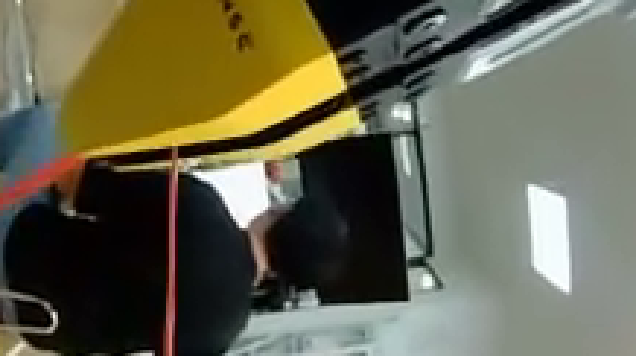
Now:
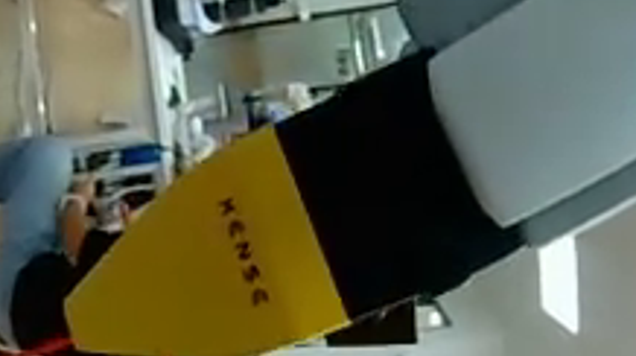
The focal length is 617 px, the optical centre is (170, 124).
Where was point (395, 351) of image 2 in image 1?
[389, 311]
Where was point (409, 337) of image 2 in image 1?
[402, 295]
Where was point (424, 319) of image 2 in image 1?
[416, 281]
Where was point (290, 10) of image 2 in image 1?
out of view
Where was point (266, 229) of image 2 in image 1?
out of view
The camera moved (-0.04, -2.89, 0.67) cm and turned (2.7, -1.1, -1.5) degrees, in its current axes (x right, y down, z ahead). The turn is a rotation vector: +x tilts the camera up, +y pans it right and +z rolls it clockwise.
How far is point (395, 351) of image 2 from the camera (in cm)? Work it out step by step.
Match in image 1: (389, 311)
Lens distortion: too large to triangulate
Depth ≈ 437.2 cm
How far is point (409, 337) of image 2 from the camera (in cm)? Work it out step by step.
Match in image 1: (402, 295)
Lens distortion: too large to triangulate
Depth ≈ 194.8 cm
